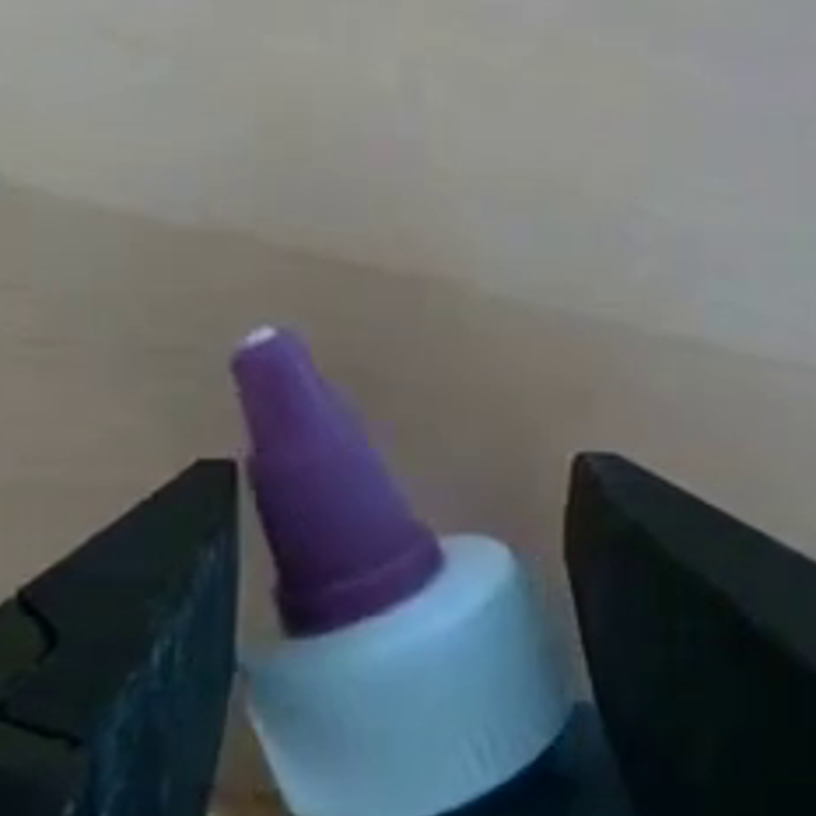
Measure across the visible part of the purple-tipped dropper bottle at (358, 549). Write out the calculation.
Actual size ≈ 4.5 cm
Edge pixels: (286, 332), (447, 814)
Apparent size = √((447 − 286)² + (814 − 332)²) = 508 px
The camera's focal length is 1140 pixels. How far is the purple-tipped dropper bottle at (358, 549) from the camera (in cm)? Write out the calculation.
Distance = focal length × actual size ÷ apparent size = 1140 × 4.5 ÷ 508 = 10.1 cm
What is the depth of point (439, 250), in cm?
12.2
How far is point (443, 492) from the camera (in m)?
0.12
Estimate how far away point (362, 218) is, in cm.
12.2
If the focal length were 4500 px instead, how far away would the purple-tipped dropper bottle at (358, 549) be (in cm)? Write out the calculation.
Distance = focal length × actual size ÷ apparent size = 4500 × 4.5 ÷ 508 = 39.9 cm
